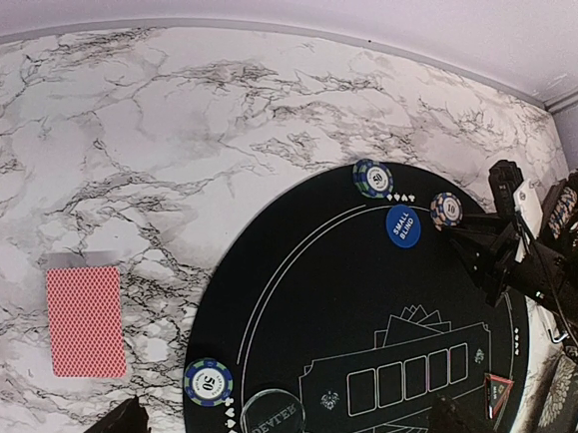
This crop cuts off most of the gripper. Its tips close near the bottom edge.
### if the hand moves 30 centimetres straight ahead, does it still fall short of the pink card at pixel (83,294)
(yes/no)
No.

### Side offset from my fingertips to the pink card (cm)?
Left by 16.2 centimetres.

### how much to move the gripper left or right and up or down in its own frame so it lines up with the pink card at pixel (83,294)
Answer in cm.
Left by 16.2 centimetres; down by 4.6 centimetres.

